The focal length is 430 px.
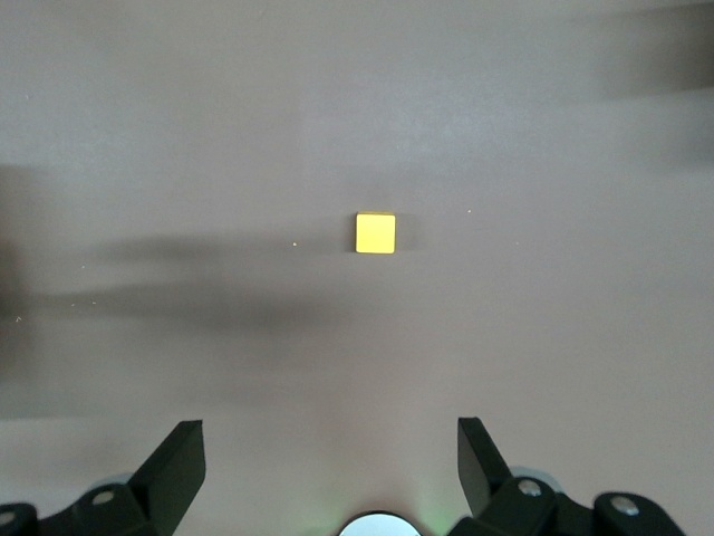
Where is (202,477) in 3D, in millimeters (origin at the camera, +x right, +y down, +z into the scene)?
(-55, 73, 151)

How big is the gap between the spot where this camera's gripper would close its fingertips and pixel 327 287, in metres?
0.467

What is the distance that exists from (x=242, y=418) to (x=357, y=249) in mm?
337

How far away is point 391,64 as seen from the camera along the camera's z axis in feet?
1.829

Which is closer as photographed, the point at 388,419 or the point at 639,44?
the point at 639,44

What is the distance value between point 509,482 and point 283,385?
58.8cm

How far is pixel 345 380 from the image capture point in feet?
2.166

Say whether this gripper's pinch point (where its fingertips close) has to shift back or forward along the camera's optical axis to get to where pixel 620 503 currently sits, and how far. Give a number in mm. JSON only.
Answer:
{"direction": "back", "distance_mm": 67}

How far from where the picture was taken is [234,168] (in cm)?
59.3

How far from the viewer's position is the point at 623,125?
0.567m

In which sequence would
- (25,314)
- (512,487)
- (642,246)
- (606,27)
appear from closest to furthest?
1. (512,487)
2. (606,27)
3. (642,246)
4. (25,314)

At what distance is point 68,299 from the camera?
0.642 metres

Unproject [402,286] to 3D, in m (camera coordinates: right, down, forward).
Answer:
(0.061, 0.024, 0.624)

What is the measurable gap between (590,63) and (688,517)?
72.6 centimetres

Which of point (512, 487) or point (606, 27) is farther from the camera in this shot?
point (606, 27)

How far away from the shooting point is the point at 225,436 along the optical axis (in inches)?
27.06

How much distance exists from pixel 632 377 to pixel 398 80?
0.553m

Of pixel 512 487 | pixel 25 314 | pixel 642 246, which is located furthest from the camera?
pixel 25 314

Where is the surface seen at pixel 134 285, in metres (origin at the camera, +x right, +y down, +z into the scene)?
(-0.333, 0.023, 0.635)

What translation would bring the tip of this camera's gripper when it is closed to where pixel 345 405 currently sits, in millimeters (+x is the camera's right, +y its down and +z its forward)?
(-12, 152, 506)

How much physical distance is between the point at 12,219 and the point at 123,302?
19.2 centimetres

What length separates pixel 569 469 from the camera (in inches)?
26.97

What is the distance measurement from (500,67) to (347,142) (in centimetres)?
21.9

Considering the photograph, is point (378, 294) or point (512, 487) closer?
point (512, 487)

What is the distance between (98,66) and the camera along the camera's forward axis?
22.30 inches

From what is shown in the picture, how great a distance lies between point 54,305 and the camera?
64.4 centimetres

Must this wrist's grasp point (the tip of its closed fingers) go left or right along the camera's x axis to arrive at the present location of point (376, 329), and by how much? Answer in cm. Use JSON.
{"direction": "right", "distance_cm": 3.6}
